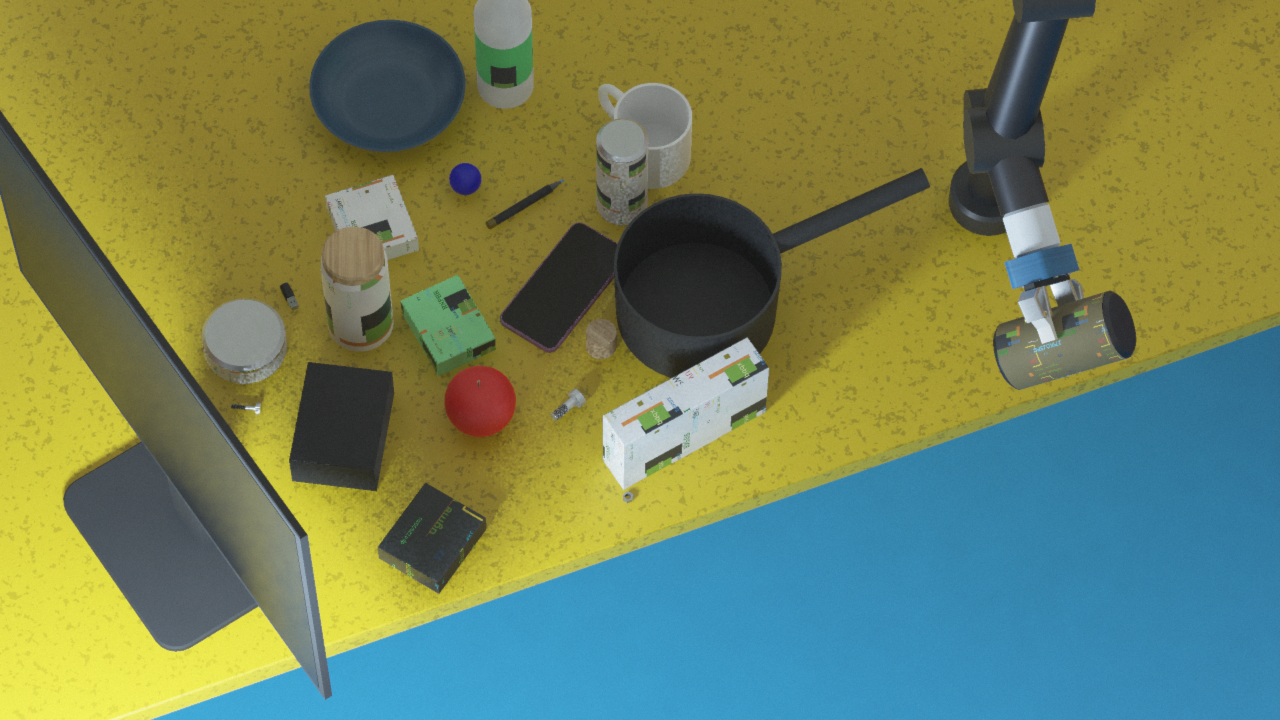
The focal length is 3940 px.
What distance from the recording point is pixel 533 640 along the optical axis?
4.576 m

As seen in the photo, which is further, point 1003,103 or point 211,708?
point 211,708

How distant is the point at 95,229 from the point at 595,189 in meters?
0.523

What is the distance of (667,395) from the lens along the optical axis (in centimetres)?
390.5

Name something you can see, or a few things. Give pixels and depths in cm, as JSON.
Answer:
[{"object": "can", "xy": [1075, 346], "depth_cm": 369.3}, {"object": "plug", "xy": [289, 295], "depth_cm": 405.5}]

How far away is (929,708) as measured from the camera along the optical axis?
4.539 metres

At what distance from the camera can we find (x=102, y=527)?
3929mm

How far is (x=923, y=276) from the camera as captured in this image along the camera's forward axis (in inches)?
160.80

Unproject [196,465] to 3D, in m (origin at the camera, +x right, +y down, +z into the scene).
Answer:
(-0.411, 0.098, 3.650)

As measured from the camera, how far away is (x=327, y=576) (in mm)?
3916

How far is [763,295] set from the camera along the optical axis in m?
4.068

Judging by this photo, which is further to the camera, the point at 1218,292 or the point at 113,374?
the point at 1218,292

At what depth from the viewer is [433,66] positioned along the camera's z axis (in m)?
4.188

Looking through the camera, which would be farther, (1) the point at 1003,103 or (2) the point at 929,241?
(2) the point at 929,241

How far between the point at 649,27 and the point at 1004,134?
0.638m

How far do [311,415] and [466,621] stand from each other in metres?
0.698

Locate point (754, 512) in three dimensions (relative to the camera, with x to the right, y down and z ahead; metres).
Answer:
(0.135, 0.180, 4.657)

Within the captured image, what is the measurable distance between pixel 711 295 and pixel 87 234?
772mm
